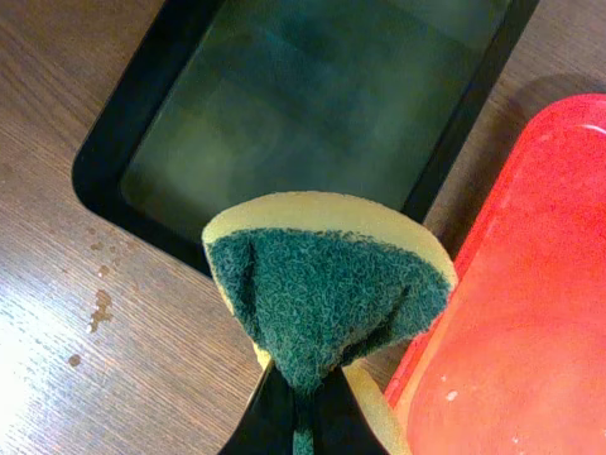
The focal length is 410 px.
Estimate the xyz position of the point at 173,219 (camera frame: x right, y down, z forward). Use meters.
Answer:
(-0.084, -0.005, 0.269)

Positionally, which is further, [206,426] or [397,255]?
[206,426]

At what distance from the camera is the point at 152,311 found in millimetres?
265

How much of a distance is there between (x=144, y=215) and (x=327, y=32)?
0.564 feet

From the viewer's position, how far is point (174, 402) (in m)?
0.26

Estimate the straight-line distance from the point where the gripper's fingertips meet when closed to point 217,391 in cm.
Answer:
18.6

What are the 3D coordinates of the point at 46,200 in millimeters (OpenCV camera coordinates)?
(-172, -18, 275)

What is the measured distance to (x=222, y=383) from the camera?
259 mm

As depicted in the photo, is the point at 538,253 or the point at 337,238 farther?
the point at 538,253

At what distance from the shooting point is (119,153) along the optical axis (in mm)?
269

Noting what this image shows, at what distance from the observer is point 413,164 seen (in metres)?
0.26

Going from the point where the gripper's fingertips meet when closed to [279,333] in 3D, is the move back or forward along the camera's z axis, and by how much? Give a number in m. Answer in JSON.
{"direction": "back", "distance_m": 0.020}

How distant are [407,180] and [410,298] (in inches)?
7.66

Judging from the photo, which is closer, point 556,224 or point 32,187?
point 556,224

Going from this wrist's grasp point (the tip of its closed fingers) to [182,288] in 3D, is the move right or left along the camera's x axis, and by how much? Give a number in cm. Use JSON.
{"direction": "left", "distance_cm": 7.8}

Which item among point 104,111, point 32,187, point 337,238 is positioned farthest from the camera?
point 32,187

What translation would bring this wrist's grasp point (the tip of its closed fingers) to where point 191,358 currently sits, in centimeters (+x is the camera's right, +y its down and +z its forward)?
(-7.1, 4.9, 16.6)

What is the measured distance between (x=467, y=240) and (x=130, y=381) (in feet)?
0.75

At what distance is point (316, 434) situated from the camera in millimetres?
60

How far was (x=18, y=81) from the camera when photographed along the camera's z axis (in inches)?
11.13

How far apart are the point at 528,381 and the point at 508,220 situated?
0.10 meters

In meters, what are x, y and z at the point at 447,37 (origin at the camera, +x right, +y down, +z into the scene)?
(0.096, -0.126, 0.269)

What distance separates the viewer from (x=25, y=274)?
0.889ft

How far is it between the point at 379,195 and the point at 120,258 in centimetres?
17.3

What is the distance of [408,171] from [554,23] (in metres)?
0.14

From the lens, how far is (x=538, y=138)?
258 millimetres

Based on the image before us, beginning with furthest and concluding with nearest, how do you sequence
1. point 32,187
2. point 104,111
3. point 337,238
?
point 32,187
point 104,111
point 337,238
